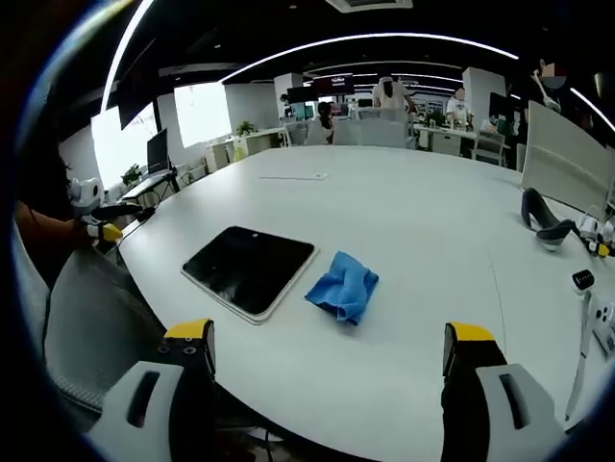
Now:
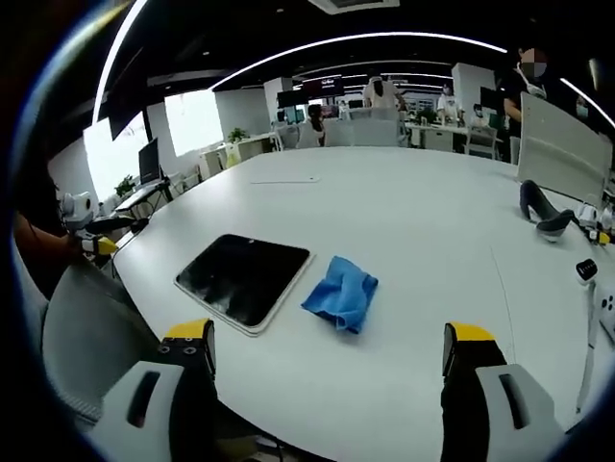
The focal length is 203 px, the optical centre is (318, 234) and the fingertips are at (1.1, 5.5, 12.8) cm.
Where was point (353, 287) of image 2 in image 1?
[354, 282]
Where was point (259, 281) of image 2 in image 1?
[264, 272]
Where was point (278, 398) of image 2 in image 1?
[278, 385]
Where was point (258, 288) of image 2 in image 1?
[262, 278]
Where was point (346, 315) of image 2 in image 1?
[347, 306]
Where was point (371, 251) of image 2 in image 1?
[373, 248]
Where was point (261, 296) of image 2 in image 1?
[266, 286]
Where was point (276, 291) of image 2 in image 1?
[280, 282]
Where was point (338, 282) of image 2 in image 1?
[341, 276]
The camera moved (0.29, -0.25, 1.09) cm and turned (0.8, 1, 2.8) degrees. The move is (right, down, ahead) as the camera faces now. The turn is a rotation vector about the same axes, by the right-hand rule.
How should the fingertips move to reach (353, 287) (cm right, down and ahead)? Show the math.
In image 1: (354, 282)
Lens distortion: small
Without the rotation = (354, 282) rotated by (-0.8, -1, -2.8) degrees = (353, 283)
Disparity in y = 283 − 287 = -4 px, too small to triangulate
Estimated depth ≈ 21.3 cm
Right of the camera ≈ 3.8 cm
Down from the camera ≈ 5.8 cm
Offset = (right, down, depth) − fingertips = (3.8, 5.8, 21.3) − (1.1, 5.5, 12.8) = (2.7, 0.3, 8.5) cm
Between the fingers? no
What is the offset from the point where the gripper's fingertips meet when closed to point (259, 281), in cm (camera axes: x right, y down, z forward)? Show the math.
In image 1: (264, 272)
Lens distortion: small
Without the rotation = (264, 272) rotated by (-0.8, -1, -2.8) degrees = (262, 278)
Disparity in x = 262 − 259 = 3 px, too small to triangulate
Estimated depth ≈ 28.0 cm
Right of the camera ≈ -8.5 cm
Down from the camera ≈ 6.9 cm
Offset = (right, down, depth) − fingertips = (-8.5, 6.9, 28.0) − (1.1, 5.5, 12.8) = (-9.6, 1.4, 15.2) cm
Between the fingers? no
